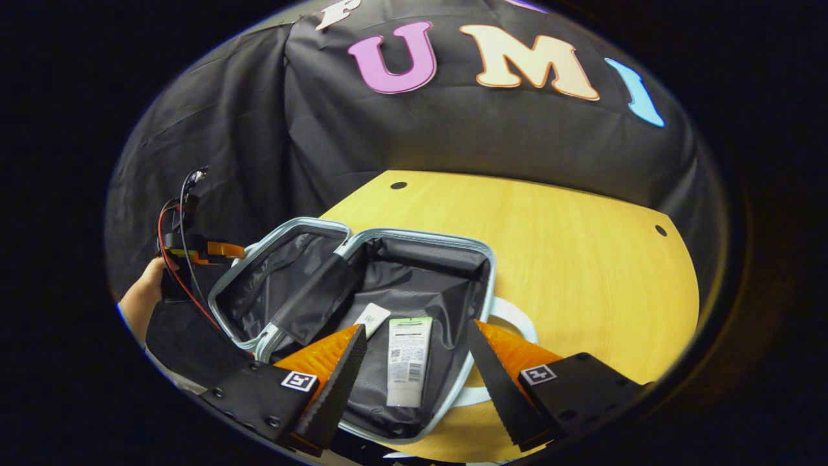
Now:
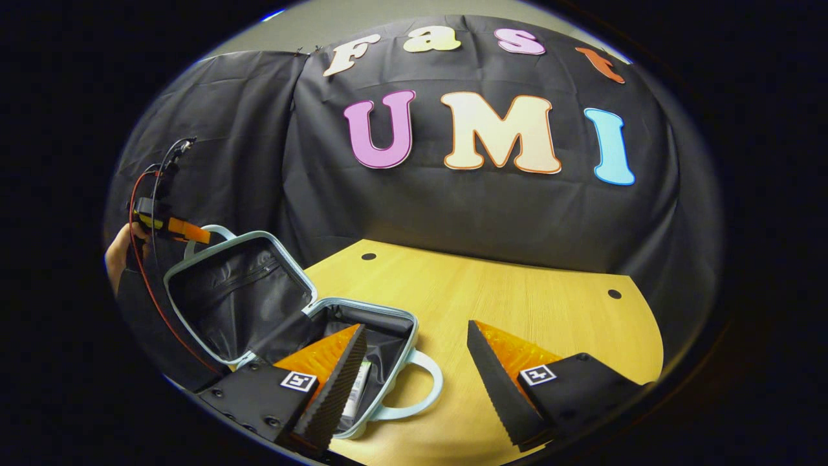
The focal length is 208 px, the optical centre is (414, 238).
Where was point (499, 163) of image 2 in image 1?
[537, 84]
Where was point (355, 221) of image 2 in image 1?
[377, 152]
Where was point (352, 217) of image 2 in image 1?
[373, 149]
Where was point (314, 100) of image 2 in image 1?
[310, 50]
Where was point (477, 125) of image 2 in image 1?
[505, 51]
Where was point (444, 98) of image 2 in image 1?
[462, 28]
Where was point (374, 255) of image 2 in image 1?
[404, 183]
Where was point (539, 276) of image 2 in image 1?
[587, 203]
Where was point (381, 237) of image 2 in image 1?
[409, 165]
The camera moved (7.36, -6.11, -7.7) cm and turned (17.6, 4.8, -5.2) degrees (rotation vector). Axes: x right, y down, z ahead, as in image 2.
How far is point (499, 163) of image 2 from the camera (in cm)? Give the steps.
Same point in image 1: (537, 84)
Lens distortion: too large to triangulate
Estimated depth: about 56.2 cm
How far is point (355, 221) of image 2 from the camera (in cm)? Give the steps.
Same point in image 1: (377, 152)
Lens distortion: too large to triangulate
Estimated depth: about 83.2 cm
